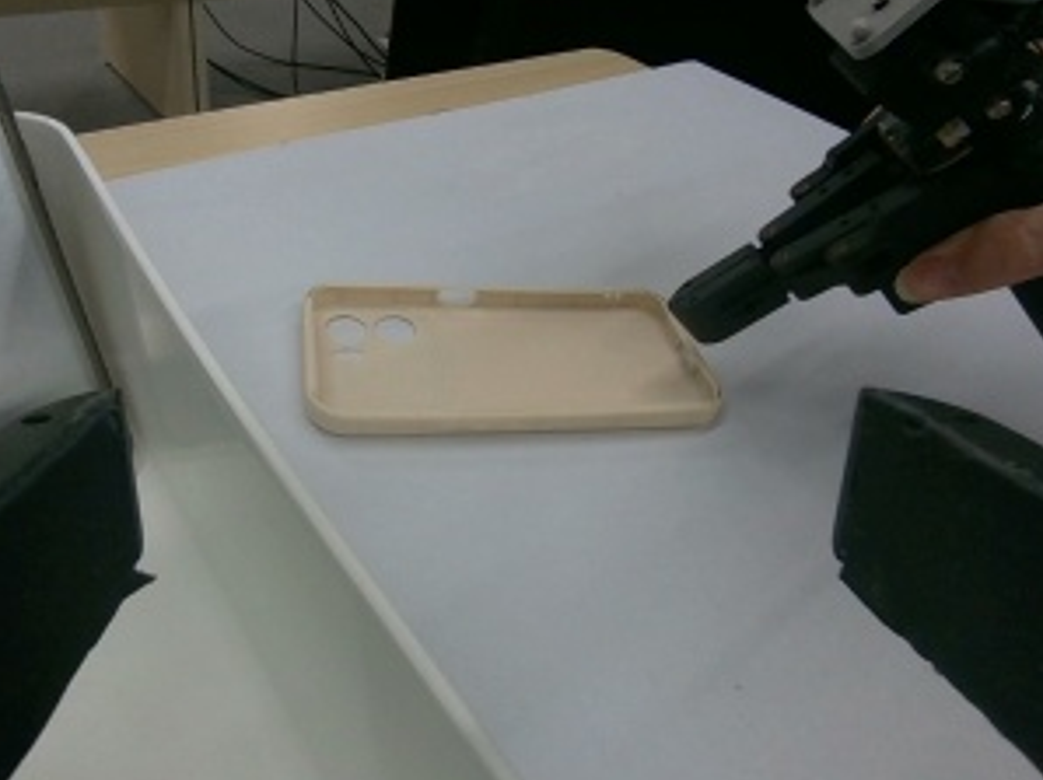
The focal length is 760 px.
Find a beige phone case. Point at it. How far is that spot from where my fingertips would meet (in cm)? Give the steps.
Where the fingertips would meet: at (491, 414), depth ~ 11.4 cm
Beige phone case: at (428, 358), depth ~ 31.8 cm
Forward = object depth - fingertip depth = 31.8 - 11.4 = 20.4 cm
Right of the fingertips ~ -0.9 cm
Down from the fingertips ~ -1.0 cm
Distance = sqrt(forward**2 + right**2 + down**2) = sqrt(20.4**2 + (-0.9)**2 + (-1.0)**2) = 20.4 cm
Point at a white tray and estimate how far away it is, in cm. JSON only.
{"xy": [260, 676], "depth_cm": 20.7}
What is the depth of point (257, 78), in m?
1.979
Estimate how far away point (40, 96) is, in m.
1.840
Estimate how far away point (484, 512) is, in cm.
26.2
